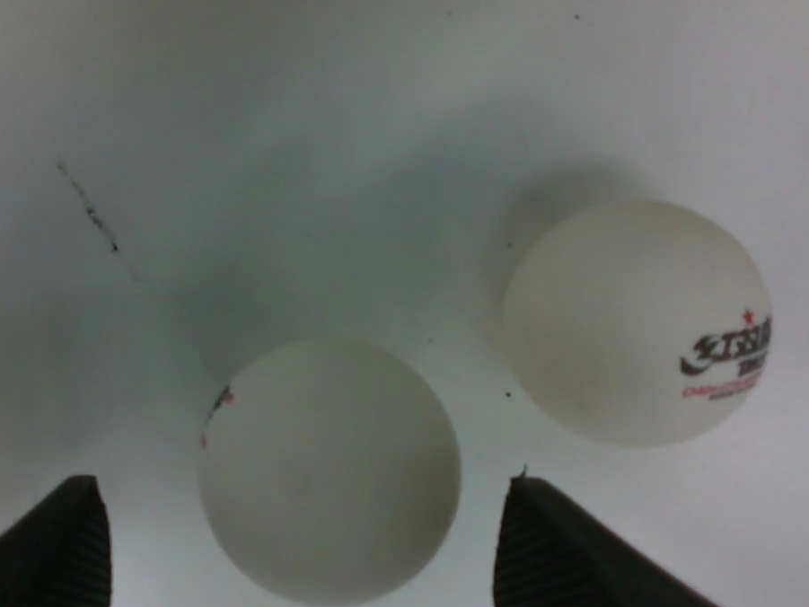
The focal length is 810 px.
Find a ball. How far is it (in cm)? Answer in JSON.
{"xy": [638, 308], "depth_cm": 11.8}
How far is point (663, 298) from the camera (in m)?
0.117
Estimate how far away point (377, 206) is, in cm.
14.5
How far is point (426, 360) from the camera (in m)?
0.150
